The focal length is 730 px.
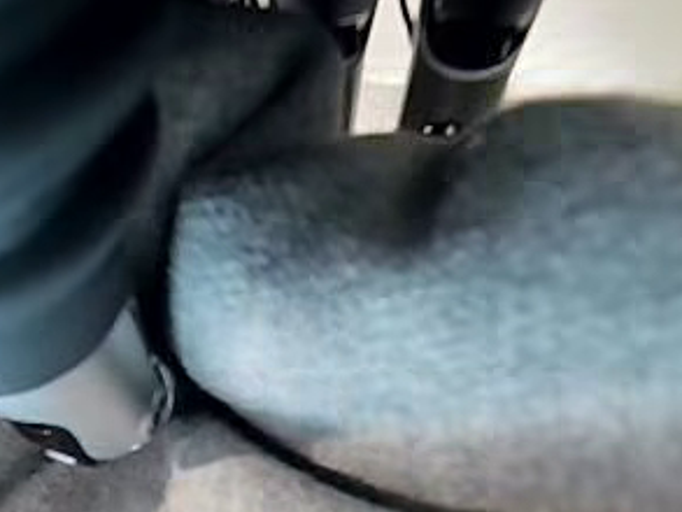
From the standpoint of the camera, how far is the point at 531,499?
0.289ft

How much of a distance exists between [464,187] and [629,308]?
0.067ft

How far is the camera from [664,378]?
0.08 m

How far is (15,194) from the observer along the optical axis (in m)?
0.06

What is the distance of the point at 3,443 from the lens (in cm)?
9.1

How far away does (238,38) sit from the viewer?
0.09 metres

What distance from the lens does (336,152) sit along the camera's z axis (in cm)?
9.3

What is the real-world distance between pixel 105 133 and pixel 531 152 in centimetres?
4.5

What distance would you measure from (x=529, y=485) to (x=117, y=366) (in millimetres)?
49

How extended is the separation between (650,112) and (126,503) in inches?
2.99

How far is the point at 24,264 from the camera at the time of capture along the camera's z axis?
6.6 centimetres

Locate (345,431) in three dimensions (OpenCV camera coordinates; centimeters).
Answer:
(0.1, 2.1, 8.8)

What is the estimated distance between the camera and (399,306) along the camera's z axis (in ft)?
0.28

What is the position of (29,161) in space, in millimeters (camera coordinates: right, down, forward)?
(-26, -8, 59)

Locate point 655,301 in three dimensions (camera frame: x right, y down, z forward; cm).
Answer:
(2.8, 0.5, 7.8)

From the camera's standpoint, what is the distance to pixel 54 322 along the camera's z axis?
73 mm

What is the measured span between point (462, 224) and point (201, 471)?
0.04 meters

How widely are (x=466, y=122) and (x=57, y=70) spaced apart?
8.7cm
